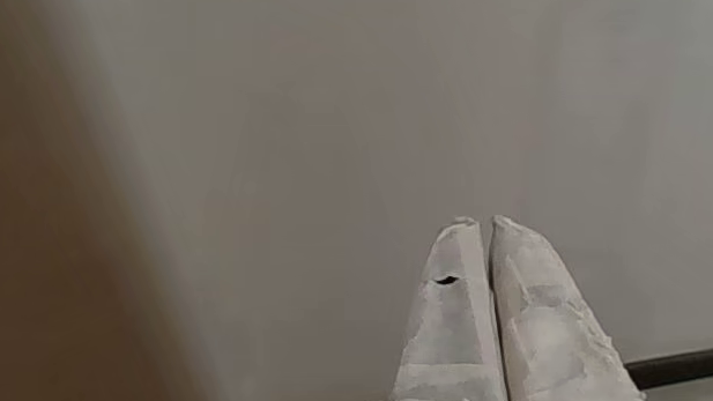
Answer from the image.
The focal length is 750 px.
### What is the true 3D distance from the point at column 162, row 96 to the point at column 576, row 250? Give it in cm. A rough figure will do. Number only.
40

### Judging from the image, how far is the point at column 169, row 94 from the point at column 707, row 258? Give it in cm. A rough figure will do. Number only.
55

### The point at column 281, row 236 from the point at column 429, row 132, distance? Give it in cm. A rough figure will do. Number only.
16

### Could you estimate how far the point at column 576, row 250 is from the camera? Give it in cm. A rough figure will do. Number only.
71

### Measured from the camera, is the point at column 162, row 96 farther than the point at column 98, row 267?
yes

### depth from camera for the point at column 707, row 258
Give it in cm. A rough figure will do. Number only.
74

